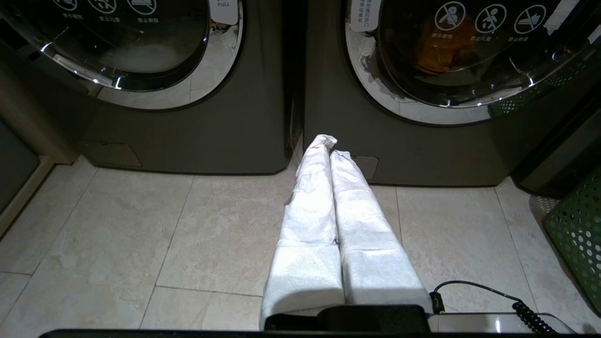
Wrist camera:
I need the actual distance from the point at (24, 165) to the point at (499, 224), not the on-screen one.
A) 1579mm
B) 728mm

A

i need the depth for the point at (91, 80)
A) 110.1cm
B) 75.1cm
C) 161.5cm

B

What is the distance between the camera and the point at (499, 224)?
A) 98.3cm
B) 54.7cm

A

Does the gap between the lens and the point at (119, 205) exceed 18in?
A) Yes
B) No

A

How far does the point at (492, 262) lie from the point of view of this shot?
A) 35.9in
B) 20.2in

A

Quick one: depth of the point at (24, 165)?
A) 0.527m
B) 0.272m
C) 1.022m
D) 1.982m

C

